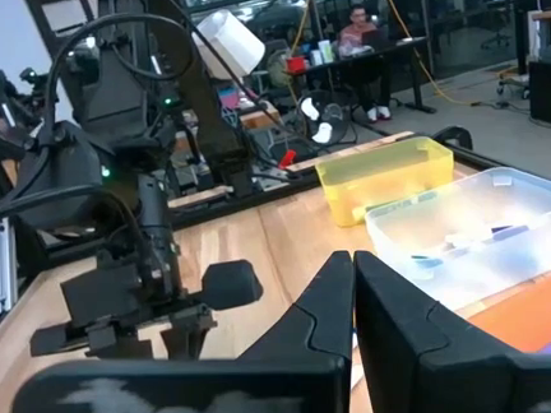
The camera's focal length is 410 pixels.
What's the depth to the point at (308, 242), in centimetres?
approx. 56.8 centimetres
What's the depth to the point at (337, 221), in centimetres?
approx. 58.6 centimetres
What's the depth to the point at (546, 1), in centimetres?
approx. 326.5 centimetres
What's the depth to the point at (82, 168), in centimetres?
approx. 29.9 centimetres
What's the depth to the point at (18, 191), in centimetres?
approx. 29.9 centimetres
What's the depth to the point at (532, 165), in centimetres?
approx. 249.2 centimetres
